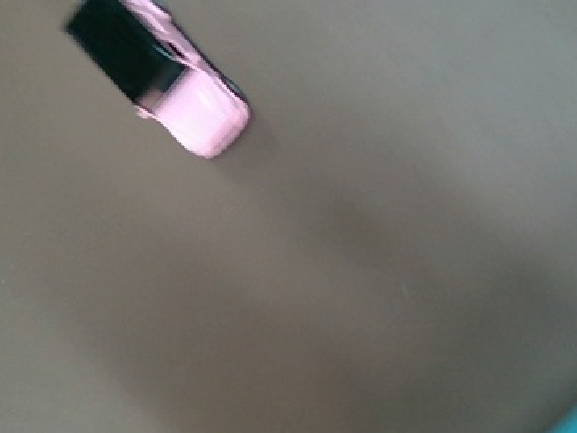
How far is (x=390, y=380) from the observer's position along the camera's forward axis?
1.470ft

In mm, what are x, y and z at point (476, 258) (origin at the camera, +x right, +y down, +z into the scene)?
(127, 29, 420)

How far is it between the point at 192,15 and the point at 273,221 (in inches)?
5.96

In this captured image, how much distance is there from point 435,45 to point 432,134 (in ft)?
0.182

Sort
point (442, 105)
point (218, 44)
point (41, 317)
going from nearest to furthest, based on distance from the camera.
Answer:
1. point (442, 105)
2. point (218, 44)
3. point (41, 317)

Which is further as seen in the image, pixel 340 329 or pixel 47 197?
pixel 47 197

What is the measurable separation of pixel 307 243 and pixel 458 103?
139mm

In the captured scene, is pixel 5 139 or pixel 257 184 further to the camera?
pixel 5 139

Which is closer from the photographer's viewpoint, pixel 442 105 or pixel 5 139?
pixel 442 105

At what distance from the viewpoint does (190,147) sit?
16.75 inches

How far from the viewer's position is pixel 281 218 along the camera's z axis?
446 millimetres

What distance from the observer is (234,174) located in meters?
0.448

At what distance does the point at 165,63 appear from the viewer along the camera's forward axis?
0.401 metres

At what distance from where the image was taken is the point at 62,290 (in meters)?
0.497

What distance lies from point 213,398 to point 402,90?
271mm

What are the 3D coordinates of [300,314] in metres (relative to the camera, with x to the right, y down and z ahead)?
(0.009, 0.073, 0.455)

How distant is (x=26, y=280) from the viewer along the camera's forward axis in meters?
0.503

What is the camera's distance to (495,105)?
401mm

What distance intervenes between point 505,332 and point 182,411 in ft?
0.839

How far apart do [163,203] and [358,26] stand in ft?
0.610

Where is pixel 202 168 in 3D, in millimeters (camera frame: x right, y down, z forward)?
(-62, -34, 453)

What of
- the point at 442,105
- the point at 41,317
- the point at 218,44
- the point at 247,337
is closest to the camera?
the point at 442,105

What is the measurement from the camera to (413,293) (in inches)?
17.07
